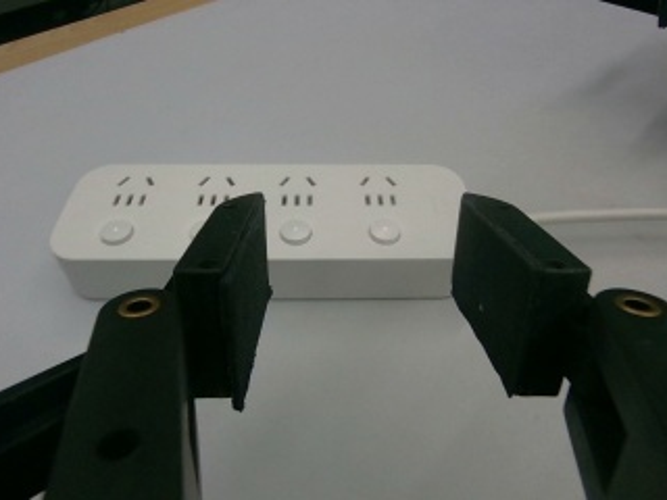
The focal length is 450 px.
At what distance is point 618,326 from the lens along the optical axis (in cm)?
7.2

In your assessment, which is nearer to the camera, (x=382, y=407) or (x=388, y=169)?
(x=382, y=407)

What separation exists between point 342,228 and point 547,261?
5.44 inches

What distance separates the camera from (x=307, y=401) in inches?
7.49

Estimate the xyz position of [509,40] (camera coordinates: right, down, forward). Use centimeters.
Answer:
(16.8, -20.0, 42.9)

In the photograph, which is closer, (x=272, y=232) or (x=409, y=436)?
(x=409, y=436)

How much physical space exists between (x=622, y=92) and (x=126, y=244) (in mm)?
391

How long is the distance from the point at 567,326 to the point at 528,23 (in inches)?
18.58

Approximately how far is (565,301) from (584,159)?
0.879 ft

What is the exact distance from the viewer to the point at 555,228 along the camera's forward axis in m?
0.263

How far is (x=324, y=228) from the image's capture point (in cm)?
21.6

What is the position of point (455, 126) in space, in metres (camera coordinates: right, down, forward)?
(0.089, -0.091, 0.330)

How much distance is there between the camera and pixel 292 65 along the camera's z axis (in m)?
0.387

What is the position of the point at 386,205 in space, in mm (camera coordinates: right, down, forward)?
(27, -22, 227)

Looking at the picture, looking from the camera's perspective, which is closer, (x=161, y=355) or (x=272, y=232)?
(x=161, y=355)

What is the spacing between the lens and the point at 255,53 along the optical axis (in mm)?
402

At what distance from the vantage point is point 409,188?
0.775 feet

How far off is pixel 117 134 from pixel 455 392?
27.6cm

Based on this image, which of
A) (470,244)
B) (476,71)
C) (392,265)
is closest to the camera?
(470,244)

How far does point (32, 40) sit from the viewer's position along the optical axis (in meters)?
0.427

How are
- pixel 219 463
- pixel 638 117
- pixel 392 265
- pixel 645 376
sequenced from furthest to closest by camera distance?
pixel 638 117 → pixel 392 265 → pixel 219 463 → pixel 645 376

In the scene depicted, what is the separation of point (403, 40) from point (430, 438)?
368 millimetres

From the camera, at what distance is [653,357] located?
0.065 m
